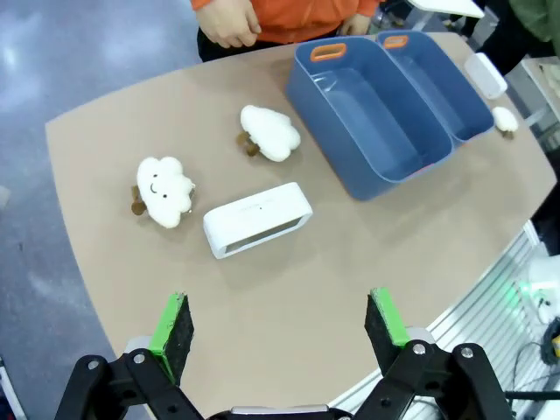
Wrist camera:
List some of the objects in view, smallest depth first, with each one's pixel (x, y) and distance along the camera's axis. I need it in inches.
1. white rectangular box: [245, 223], 14.8 in
2. white cloud plush toy: [164, 188], 15.6 in
3. white cloud plush toy: [273, 132], 18.4 in
4. blue plastic bin: [374, 129], 22.0 in
5. blue plastic bin: [455, 102], 24.9 in
6. white rectangular box: [479, 68], 28.3 in

